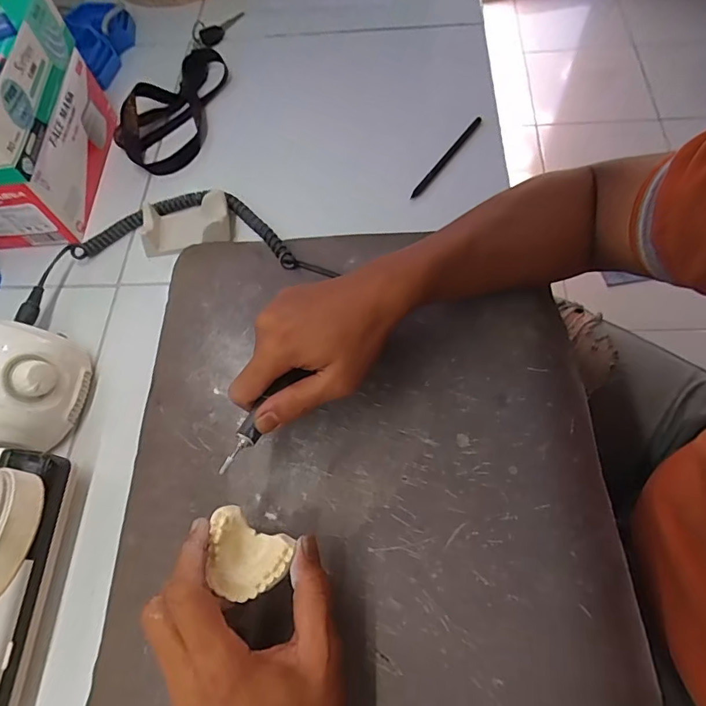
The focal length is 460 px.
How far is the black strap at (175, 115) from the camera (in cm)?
56.2
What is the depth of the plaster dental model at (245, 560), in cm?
30.1
